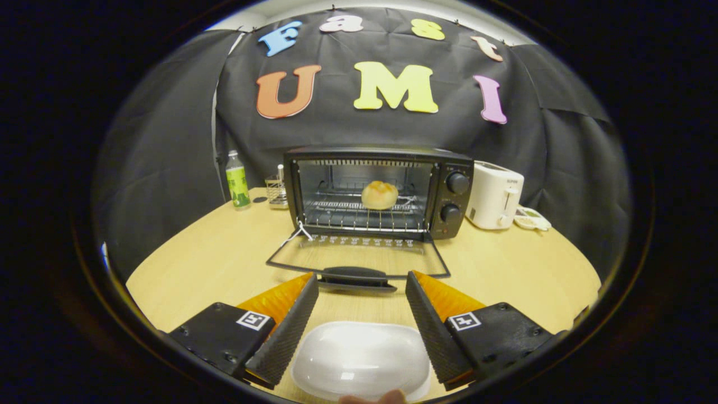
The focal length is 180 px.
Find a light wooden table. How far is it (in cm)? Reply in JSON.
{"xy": [225, 264], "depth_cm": 27.0}
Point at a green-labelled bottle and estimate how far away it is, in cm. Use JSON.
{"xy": [236, 180], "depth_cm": 44.0}
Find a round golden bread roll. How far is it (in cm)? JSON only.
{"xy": [380, 194], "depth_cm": 32.0}
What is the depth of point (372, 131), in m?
0.637
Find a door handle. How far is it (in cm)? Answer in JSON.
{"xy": [358, 276], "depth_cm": 21.7}
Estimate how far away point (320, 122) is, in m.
0.626
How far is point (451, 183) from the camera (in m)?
0.272
